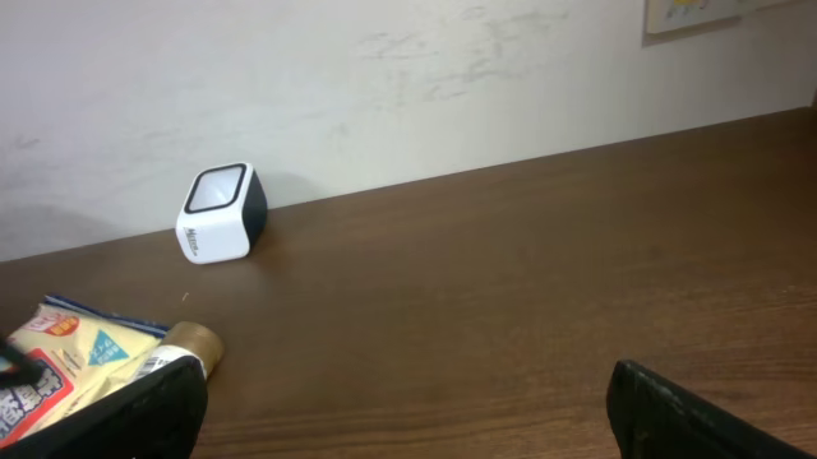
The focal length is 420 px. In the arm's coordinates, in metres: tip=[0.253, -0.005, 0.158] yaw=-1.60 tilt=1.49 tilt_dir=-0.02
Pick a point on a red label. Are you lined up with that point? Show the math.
Red label: pixel (27, 400)
Spot straight below the gripper: below the image
Offset right in the image ~ -0.278 m
Offset up in the image ~ 0.116 m
Image right, in the arm's axes = (cos(yaw), sin(yaw)) = (cos(-1.60), sin(-1.60)) = (-0.029, -1.000)
Image up, in the arm's axes = (-sin(yaw), cos(yaw)) = (1.000, -0.029)
Move = offset right * image right + offset up * image up = -0.278 * (-0.029, -1.000) + 0.116 * (1.000, -0.029) = (0.124, 0.275) m
Target = tip + move = (0.253, -0.005) + (0.124, 0.275) = (0.377, 0.270) m
Length of the move = sqrt(0.124**2 + 0.275**2) = 0.302 m
Lined up (within 0.02 m)? 0.302 >= 0.02, so no
